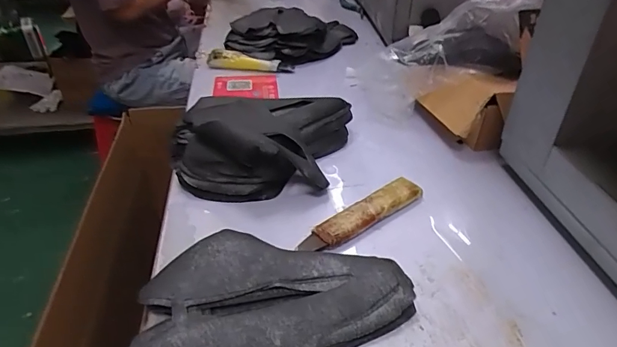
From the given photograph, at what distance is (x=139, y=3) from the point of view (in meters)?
1.19

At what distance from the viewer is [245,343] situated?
0.37m

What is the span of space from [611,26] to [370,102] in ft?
1.34

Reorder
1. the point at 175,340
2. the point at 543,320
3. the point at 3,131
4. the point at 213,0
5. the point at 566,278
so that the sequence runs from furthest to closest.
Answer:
the point at 3,131 > the point at 213,0 > the point at 566,278 > the point at 543,320 > the point at 175,340

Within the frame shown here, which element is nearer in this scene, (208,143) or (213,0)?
(208,143)

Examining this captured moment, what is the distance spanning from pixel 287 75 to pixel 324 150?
29.8 centimetres

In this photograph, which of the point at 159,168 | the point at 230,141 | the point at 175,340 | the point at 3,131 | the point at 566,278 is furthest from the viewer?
the point at 3,131

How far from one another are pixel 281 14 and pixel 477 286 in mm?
792

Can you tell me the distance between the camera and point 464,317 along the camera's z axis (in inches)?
16.48

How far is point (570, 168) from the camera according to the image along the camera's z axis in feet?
1.59

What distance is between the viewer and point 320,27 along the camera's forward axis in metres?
0.92

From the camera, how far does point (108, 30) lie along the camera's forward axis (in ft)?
4.16

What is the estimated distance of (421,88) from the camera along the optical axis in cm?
70.2

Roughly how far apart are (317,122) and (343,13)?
738 millimetres

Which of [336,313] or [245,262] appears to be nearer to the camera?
[336,313]

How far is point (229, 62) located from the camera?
87.3cm

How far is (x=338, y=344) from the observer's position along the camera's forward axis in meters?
0.38

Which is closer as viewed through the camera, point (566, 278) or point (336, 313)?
point (336, 313)

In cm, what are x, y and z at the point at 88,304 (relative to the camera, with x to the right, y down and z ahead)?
(-72.3, 43.1, 140.5)

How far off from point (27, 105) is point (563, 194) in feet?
8.34

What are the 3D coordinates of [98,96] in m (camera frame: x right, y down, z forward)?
(-0.682, -0.251, 1.389)

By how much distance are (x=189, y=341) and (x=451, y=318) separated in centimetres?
24.7

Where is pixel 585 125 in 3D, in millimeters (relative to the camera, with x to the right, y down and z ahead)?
(321, -55, 497)
